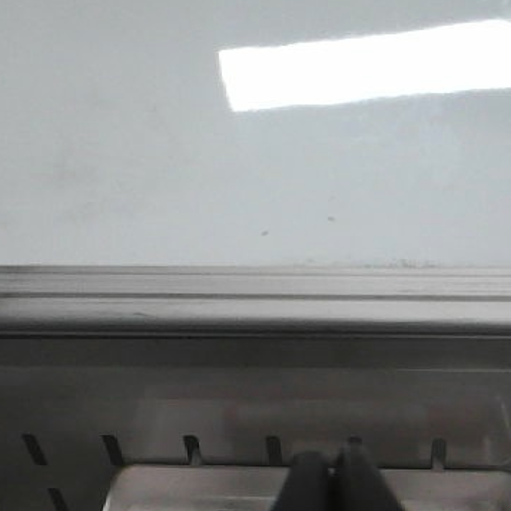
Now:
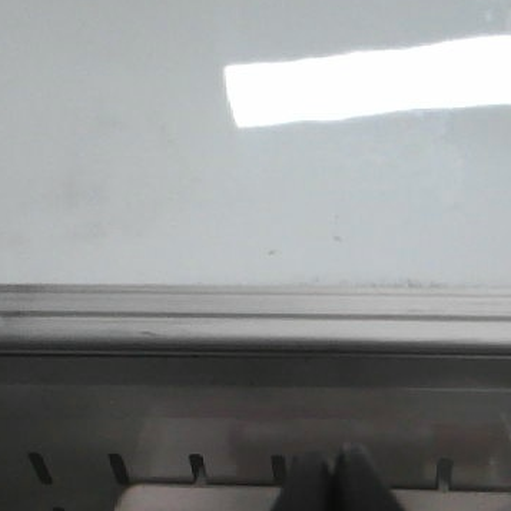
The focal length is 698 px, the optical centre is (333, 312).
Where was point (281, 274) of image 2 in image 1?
[275, 254]
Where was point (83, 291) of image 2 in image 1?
[75, 272]
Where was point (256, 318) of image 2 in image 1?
[251, 299]
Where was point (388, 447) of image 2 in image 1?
[382, 427]
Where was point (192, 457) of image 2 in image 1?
[186, 438]
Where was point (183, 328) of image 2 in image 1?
[177, 309]
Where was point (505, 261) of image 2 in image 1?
[501, 241]
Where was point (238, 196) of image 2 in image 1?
[231, 176]
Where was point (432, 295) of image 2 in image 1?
[427, 276]
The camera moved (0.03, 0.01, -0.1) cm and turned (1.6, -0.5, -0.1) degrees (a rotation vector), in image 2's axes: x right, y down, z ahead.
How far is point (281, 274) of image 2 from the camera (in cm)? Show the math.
In image 1: (275, 254)
Lens distortion: small
Without the rotation = (275, 254) rotated by (-1.6, 0.5, 0.1) degrees = (281, 274)
Disparity in x = 281 - 281 = 0 px, too small to triangulate
Estimated depth: about 23.3 cm
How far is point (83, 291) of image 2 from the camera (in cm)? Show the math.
In image 1: (75, 272)
Lens distortion: small
Without the rotation = (75, 272) rotated by (-1.6, 0.5, 0.1) degrees = (82, 291)
Disparity in x = 82 - 83 = -1 px, too small to triangulate
Estimated depth: about 23.4 cm
